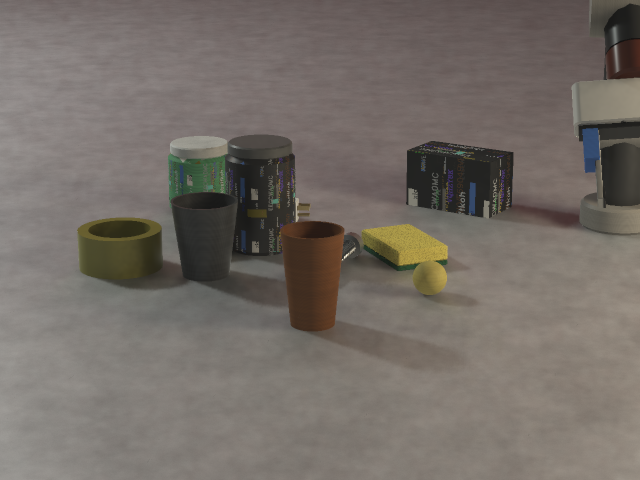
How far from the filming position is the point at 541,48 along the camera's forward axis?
3346 mm

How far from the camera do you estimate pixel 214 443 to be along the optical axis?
1293 mm

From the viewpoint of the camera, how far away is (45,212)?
6.622ft

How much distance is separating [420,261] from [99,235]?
39.9 centimetres

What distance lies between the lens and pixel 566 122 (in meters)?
2.578

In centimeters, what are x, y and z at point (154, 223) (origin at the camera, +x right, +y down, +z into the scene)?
(-20.5, -2.0, 179.3)

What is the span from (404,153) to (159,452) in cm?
116.1

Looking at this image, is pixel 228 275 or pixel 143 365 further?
pixel 228 275

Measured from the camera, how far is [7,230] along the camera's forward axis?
76.14 inches

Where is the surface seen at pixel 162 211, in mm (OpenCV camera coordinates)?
(-220, -40, 2023)

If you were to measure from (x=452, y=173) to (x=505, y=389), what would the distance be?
63.5cm

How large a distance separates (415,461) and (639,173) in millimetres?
787

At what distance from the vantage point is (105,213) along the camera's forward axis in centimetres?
201.3

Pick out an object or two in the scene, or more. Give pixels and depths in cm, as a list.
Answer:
- ball [429,277]: 165.7 cm

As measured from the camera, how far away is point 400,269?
5.786ft

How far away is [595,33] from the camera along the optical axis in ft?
5.255

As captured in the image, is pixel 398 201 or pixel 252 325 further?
pixel 398 201

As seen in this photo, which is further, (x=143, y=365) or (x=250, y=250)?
(x=250, y=250)
